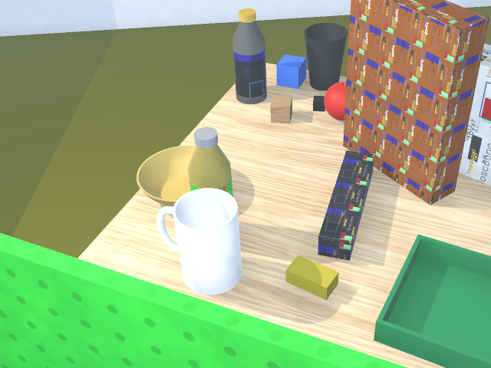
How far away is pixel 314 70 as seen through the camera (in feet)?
3.940

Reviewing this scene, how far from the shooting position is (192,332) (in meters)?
0.577

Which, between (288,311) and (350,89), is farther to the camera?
(350,89)

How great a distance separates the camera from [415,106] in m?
0.898

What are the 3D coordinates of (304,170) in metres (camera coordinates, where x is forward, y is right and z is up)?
(1.036, 0.095, 0.022)

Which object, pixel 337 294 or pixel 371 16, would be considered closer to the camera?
pixel 337 294

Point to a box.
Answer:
(346,206)

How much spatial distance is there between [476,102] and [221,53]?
7.710ft

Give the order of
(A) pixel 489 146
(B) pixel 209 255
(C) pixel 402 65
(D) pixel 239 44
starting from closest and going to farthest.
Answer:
(B) pixel 209 255 → (C) pixel 402 65 → (A) pixel 489 146 → (D) pixel 239 44

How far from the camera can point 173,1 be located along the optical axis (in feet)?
11.015

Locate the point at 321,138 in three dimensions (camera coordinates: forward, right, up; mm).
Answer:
(1103, 129, 78)

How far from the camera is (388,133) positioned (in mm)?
969

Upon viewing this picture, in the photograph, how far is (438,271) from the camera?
2.788 ft

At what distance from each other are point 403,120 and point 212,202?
30.6cm

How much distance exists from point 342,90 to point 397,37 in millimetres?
236

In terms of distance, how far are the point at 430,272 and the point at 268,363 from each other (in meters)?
0.370

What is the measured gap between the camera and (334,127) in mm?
1126

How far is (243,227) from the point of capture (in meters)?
0.939
